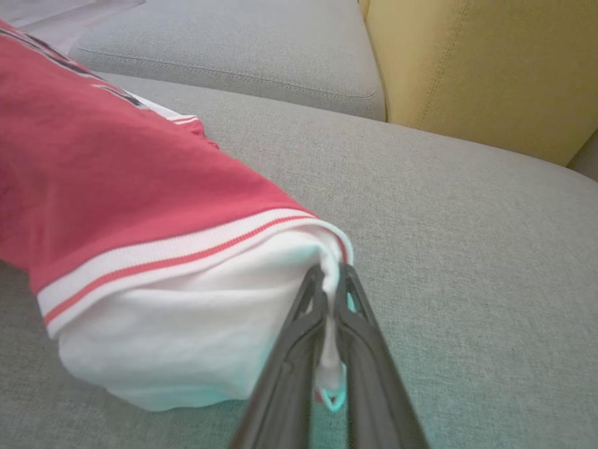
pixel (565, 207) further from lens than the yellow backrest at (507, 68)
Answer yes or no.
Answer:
no
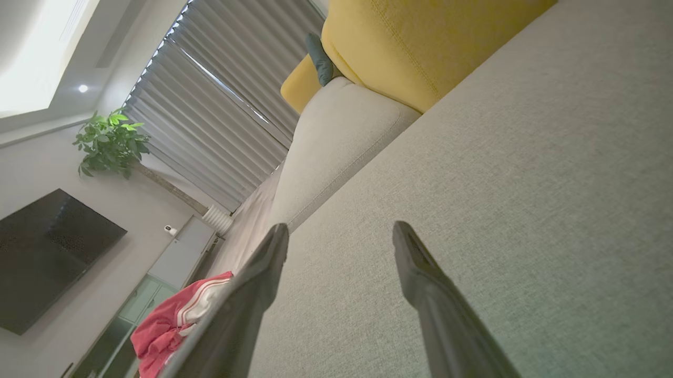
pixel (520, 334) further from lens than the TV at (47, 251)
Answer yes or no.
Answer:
no
